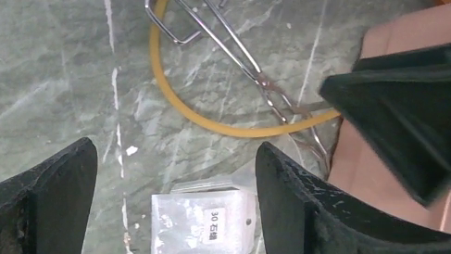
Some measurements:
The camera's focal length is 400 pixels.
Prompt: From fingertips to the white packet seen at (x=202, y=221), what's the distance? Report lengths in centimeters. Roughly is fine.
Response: 20

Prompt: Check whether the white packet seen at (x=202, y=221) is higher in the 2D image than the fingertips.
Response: no

